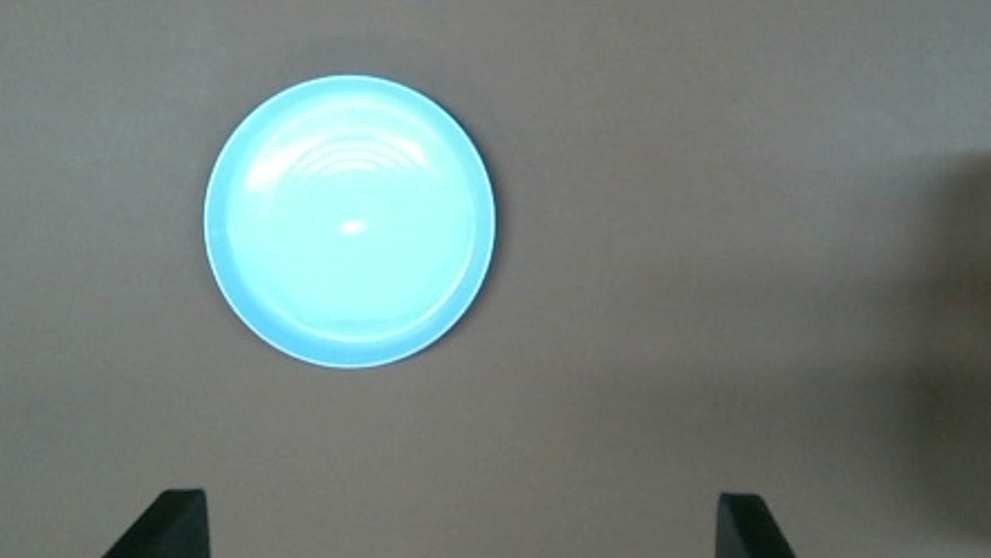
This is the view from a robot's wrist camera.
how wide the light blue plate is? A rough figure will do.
7 inches
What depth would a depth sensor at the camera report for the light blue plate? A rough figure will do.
22 inches
